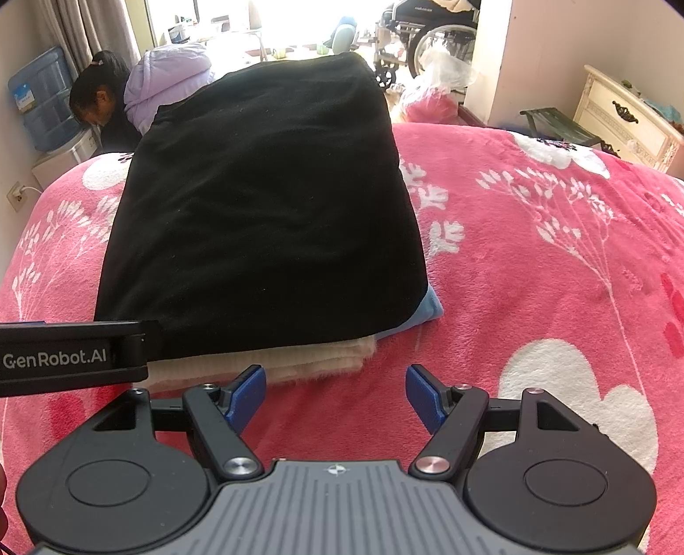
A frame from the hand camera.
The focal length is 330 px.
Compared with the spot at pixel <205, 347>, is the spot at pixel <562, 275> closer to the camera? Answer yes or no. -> No
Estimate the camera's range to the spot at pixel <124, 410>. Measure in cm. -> 7
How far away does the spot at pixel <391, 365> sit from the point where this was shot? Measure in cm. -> 21
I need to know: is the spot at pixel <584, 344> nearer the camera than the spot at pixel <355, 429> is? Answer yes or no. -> No
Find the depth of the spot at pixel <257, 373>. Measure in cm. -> 12
